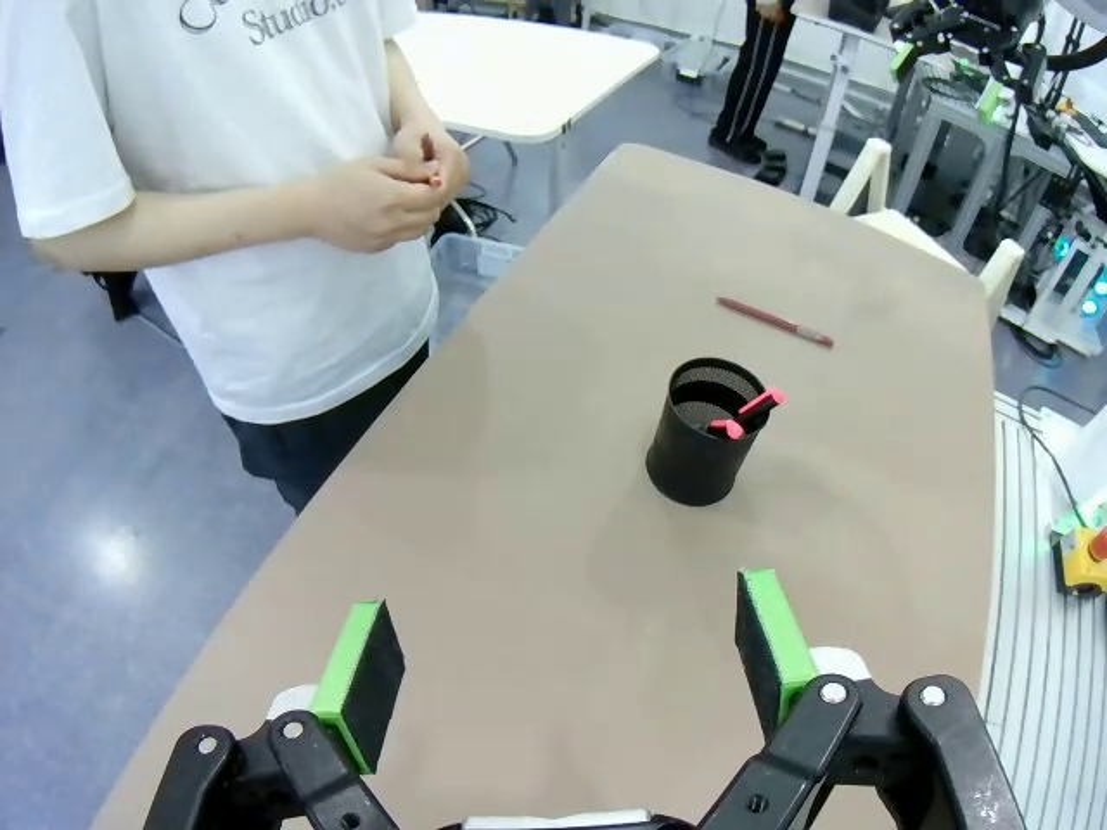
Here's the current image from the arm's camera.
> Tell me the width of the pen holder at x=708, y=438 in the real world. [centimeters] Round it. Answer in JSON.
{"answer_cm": 7}
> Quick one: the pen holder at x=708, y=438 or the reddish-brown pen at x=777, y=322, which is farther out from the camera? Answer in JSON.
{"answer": "reddish-brown pen"}
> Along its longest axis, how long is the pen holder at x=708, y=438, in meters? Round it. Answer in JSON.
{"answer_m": 0.13}
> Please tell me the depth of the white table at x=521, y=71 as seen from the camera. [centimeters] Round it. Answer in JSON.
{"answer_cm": 109}
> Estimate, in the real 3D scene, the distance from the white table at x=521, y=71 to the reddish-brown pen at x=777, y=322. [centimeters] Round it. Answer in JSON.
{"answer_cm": 78}
